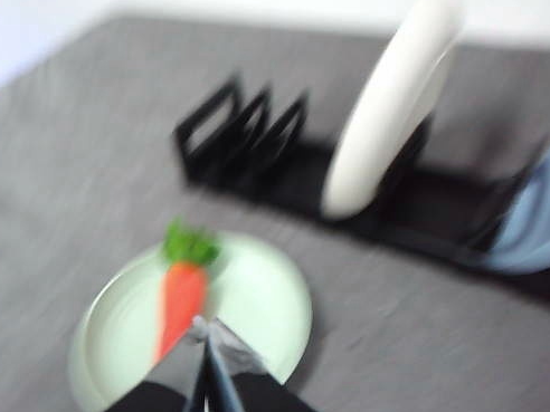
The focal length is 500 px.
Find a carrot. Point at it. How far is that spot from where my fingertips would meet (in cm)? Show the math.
Where the fingertips would meet: pixel (207, 334), depth: about 13.4 cm
Carrot: pixel (190, 249), depth: about 46.9 cm
Forward = object depth - fingertip depth = 46.9 - 13.4 = 33.5 cm
Right of the fingertips: about -1.6 cm
Down from the fingertips: about -1.5 cm
Distance = sqrt(forward^2 + right^2 + down^2) = sqrt(33.5^2 + (-1.6)^2 + (-1.5)^2) = 33.6 cm
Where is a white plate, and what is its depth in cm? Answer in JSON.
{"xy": [259, 295], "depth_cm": 46.7}
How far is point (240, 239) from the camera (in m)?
0.528
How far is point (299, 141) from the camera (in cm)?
59.5
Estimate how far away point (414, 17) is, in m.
0.351
